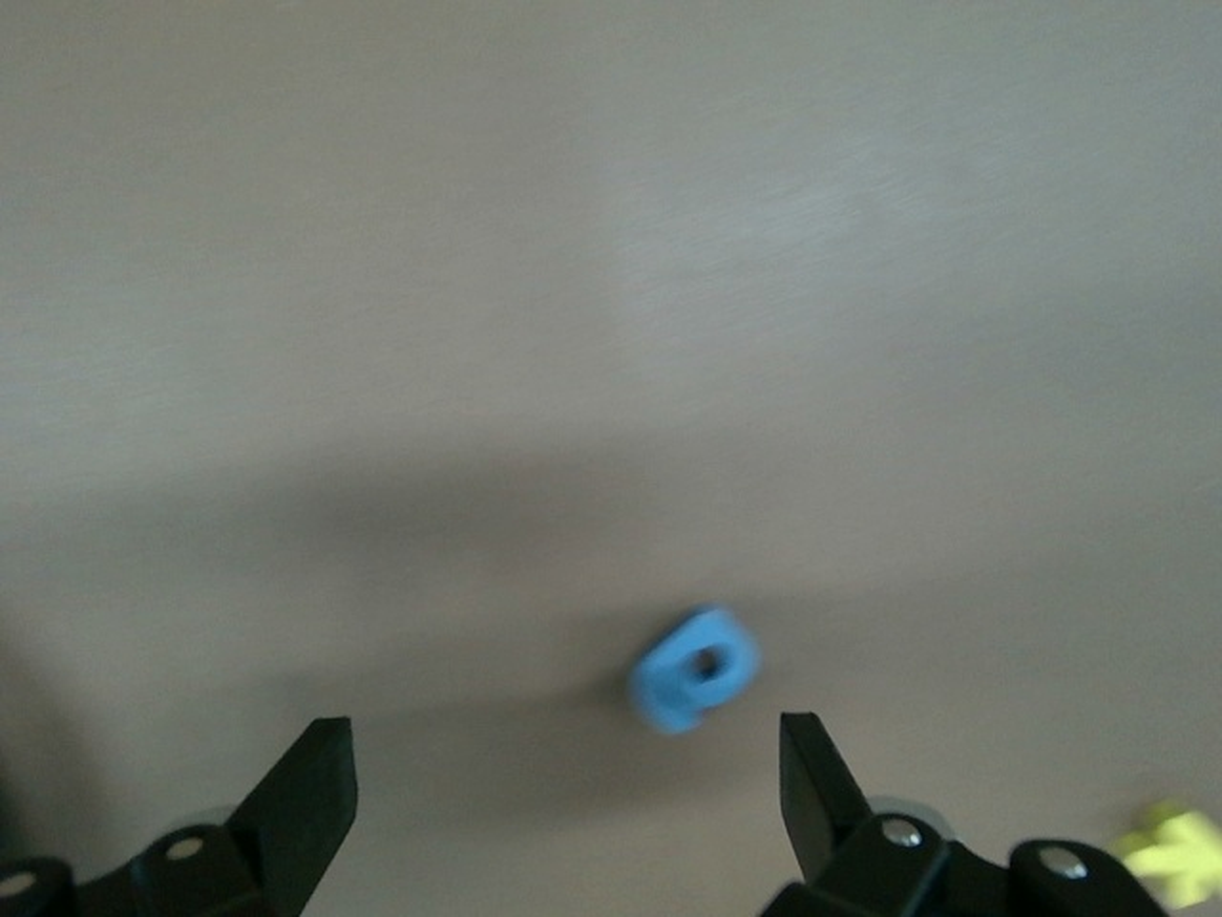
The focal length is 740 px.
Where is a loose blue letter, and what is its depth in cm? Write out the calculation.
Position in the image: (694, 669)
Edges: (640, 713), (746, 628)
Size in the image = sqrt((746 - 640)**2 + (713 - 628)**2) = 136 px
Actual size ~ 3.8 cm
Distance = focal length * actual size / size in the image = 740 * 3.8 / 136 = 20.7 cm
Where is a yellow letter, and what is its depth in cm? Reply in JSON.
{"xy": [1175, 841], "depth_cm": 21.1}
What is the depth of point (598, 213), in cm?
19.4
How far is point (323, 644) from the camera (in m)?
0.207
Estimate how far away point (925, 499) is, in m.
0.204
